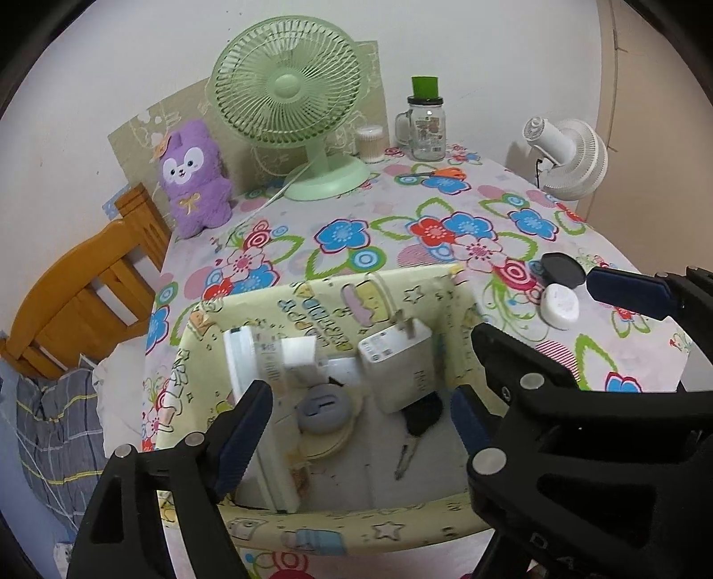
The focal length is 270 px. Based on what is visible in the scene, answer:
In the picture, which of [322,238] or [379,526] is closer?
[379,526]

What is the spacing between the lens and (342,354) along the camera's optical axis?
0.229m

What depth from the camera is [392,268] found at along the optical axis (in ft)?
1.045

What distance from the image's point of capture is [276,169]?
0.535 meters

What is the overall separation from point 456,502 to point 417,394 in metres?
0.091

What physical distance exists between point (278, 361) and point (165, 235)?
0.517m

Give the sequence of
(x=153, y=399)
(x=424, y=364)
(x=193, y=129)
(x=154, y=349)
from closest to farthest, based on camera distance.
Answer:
(x=424, y=364) → (x=153, y=399) → (x=154, y=349) → (x=193, y=129)

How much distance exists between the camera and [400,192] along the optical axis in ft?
1.409

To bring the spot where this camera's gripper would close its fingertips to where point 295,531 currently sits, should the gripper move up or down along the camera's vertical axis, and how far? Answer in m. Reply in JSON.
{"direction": "down", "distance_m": 0.062}

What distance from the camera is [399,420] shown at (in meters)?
0.202

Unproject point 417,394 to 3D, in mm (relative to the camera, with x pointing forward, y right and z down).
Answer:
(200, 44, 63)

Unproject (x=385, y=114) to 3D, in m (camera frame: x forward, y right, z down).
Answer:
(0.523, 0.062, -0.466)

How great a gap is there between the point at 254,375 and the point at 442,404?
143 millimetres

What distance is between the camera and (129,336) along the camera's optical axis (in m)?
0.580

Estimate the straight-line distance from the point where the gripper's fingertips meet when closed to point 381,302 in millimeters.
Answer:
72

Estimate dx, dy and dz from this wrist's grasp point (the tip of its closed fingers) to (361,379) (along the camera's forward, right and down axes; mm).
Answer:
(93, 2, 22)

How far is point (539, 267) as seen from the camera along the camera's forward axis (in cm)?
28.9

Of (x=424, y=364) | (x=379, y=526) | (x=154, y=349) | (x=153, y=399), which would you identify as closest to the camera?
(x=379, y=526)

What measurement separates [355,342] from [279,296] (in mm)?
72

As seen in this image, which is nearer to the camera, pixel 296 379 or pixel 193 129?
pixel 296 379

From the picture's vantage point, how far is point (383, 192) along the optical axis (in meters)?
0.438

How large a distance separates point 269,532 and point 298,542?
1.5cm

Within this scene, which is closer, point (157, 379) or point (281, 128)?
point (157, 379)

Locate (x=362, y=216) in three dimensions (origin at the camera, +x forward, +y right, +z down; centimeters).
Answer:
(39.7, 0.5, -14.3)

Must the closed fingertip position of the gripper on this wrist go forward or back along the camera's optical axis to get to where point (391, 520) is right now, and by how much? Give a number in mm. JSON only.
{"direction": "back", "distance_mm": 35}

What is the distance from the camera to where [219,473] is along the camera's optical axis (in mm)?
62

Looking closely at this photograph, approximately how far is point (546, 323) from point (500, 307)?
0.185 ft
